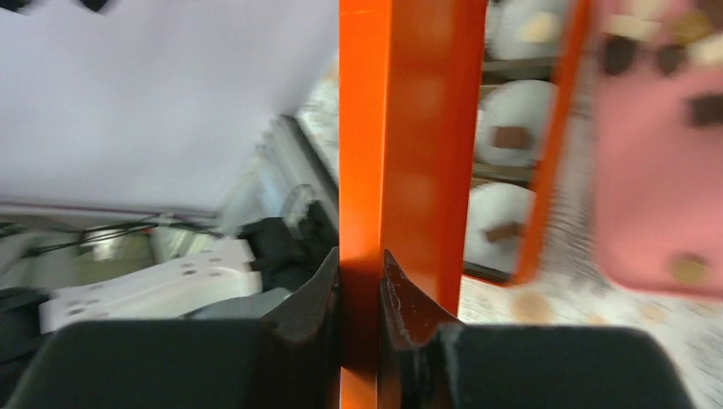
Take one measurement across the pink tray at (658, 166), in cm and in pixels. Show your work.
True span ≈ 21.6 cm
Edge pixels: (658, 35), (658, 291)
Span in pixels = 291 - 35 = 256 px
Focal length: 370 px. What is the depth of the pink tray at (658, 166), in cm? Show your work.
Depth = focal length · true span / span in pixels = 370 · 21.6 / 256 = 31.2 cm
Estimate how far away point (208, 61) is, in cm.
55.9
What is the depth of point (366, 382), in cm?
11.7
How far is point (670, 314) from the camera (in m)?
0.30
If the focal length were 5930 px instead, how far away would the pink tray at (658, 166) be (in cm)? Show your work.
Depth = focal length · true span / span in pixels = 5930 · 21.6 / 256 = 500.3 cm
